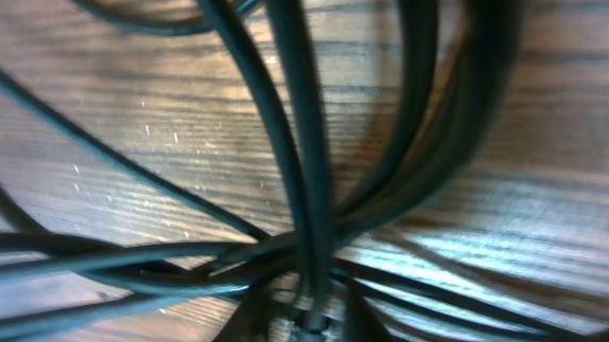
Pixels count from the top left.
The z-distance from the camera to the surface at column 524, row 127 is 8 cm.
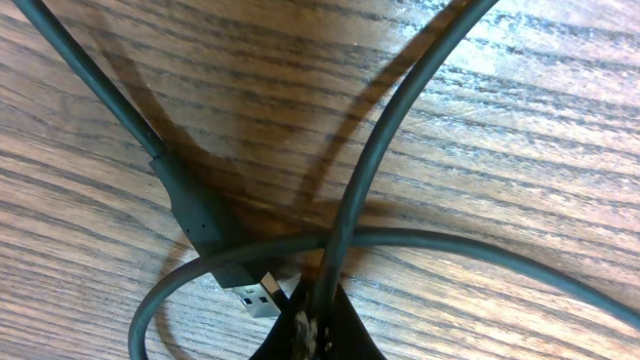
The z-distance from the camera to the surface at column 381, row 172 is 8 cm.
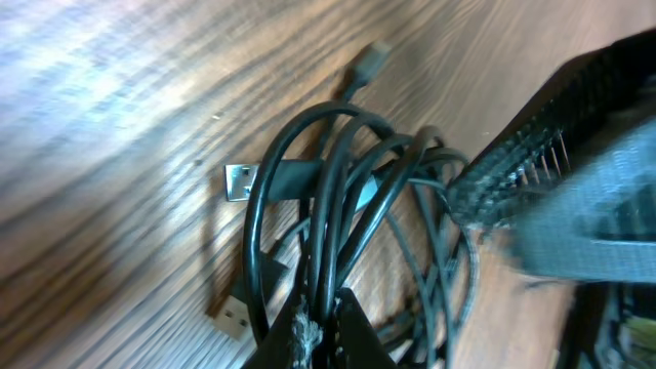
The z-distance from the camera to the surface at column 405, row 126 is 18 cm.
